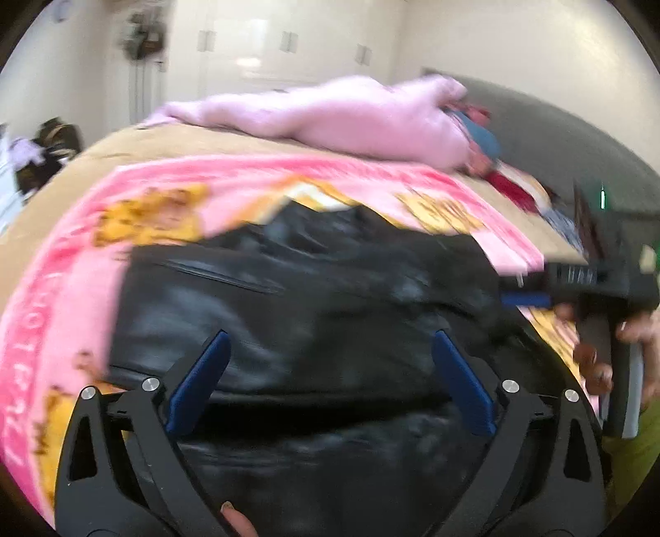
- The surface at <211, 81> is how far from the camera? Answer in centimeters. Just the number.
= 174.8
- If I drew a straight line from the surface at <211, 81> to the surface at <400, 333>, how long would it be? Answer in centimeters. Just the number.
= 261.9
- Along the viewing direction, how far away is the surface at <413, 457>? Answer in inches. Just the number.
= 5.6
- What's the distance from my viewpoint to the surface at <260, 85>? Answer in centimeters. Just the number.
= 195.9
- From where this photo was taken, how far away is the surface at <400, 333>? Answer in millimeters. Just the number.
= 213
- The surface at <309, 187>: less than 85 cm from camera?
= yes
